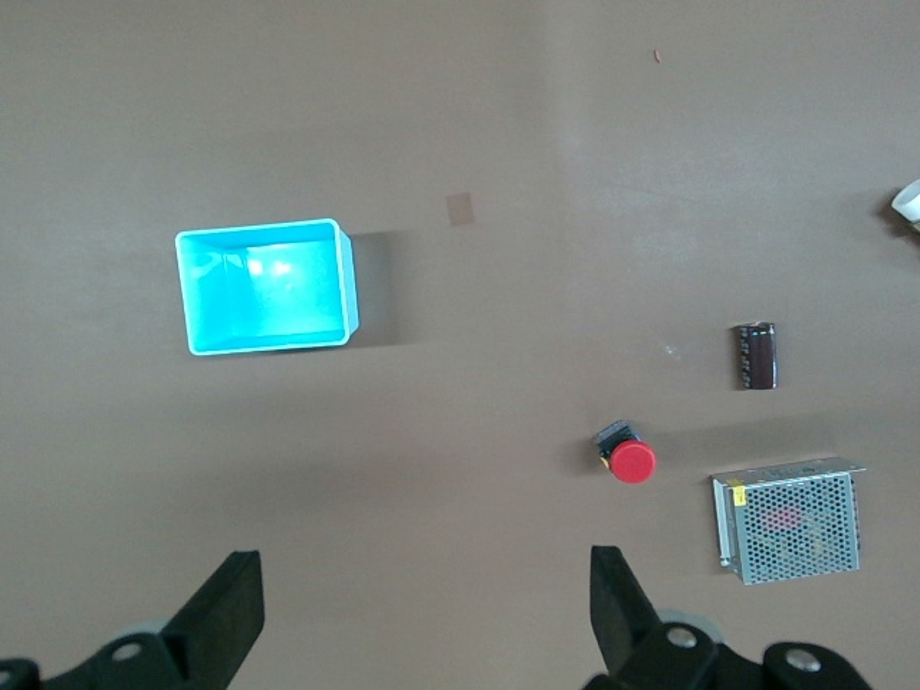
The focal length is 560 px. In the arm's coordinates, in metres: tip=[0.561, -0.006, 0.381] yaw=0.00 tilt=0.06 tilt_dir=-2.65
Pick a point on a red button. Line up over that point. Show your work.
Red button: pixel (628, 456)
Where the gripper would land: (474, 368)
Gap right in the image ~ 0.133 m
Gap up in the image ~ -0.065 m
Image right, in the arm's axes = (cos(yaw), sin(yaw)) = (cos(0.00), sin(0.00)) = (1.000, 0.000)
Image up, in the arm's axes = (-sin(yaw), cos(yaw)) = (0.000, 1.000)
Move = gap right * image right + gap up * image up = 0.133 * (1.000, 0.000) + (-0.065) * (0.000, 1.000) = (0.133, -0.065) m
Goal = tip + move = (0.561, -0.006) + (0.133, -0.065) = (0.694, -0.071) m
Distance to move = sqrt(0.133**2 + (-0.065)**2) = 0.148 m
Lined up before moving (within 0.02 m)? 0.148 >= 0.02, so no
